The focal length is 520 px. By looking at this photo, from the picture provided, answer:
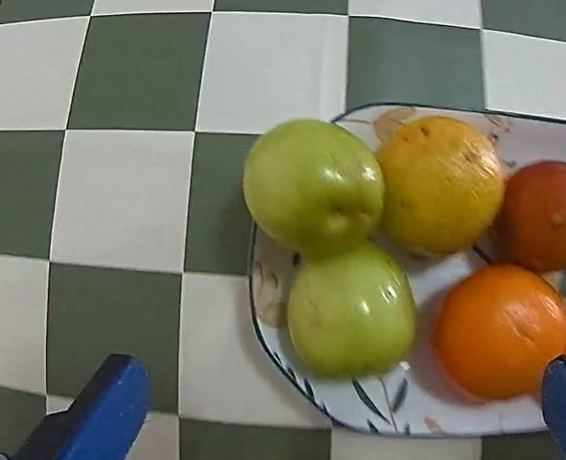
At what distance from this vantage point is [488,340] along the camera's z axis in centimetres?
20.0

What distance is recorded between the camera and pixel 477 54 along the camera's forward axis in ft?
0.90

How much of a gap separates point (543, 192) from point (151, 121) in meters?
0.21

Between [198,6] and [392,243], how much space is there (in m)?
0.18

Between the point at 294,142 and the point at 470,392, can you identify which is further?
the point at 470,392

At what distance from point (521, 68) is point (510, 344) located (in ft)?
0.56

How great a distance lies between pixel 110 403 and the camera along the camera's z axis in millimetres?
102

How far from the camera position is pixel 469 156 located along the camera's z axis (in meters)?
0.20

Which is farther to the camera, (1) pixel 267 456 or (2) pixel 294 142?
(1) pixel 267 456

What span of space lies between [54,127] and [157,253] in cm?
10.2

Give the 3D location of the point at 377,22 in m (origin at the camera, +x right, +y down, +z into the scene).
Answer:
(0.053, -0.121, 0.279)

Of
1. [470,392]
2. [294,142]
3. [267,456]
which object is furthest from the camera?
[267,456]

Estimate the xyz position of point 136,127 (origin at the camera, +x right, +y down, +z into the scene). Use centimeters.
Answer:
(-8.4, -5.7, 27.8)

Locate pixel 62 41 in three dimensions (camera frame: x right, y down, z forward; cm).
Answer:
(-14.3, -11.7, 28.9)

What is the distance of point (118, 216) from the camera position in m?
0.27

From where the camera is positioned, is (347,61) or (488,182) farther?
(347,61)

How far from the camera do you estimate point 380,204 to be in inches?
7.74

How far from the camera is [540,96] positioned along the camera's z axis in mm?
267

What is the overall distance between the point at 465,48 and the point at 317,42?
0.09 meters

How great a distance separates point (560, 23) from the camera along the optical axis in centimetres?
27.2

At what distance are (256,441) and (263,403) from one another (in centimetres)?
2.2

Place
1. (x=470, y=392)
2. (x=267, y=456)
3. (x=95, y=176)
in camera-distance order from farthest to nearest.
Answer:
1. (x=95, y=176)
2. (x=267, y=456)
3. (x=470, y=392)

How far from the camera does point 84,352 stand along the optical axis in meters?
0.26
